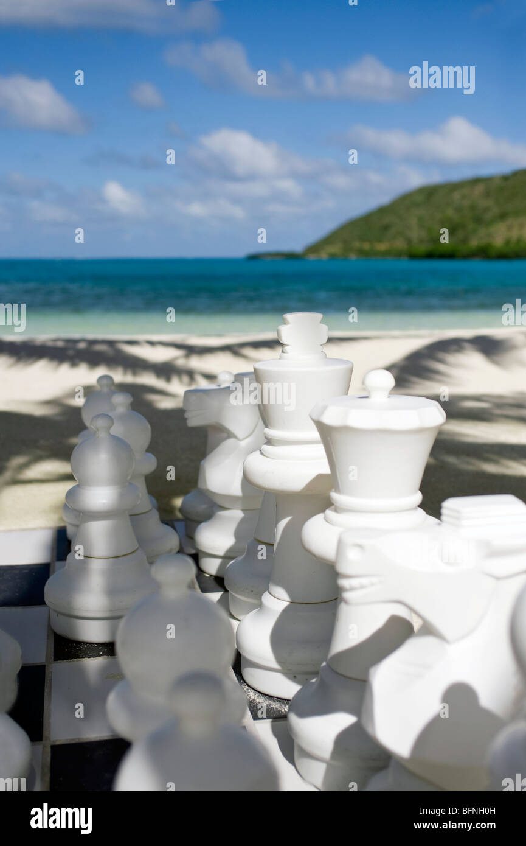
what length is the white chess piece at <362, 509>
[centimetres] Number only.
55
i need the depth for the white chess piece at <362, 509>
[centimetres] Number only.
154
